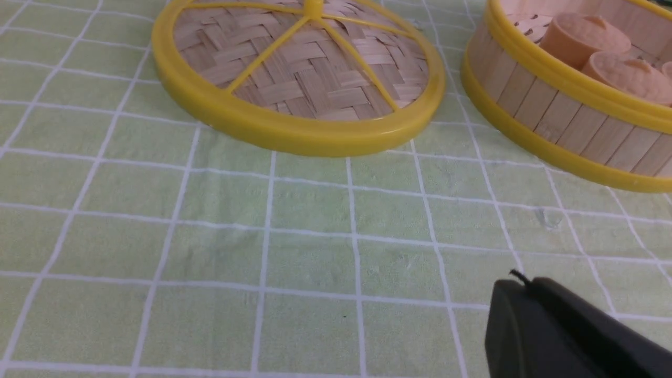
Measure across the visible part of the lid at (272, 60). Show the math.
Real span ~ 18.1 cm
Endpoints: (185, 60), (426, 60)
Span in the image = 426 - 185 = 241 px
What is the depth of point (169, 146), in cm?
27.3
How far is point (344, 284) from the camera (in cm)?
23.4
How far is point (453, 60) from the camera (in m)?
0.420
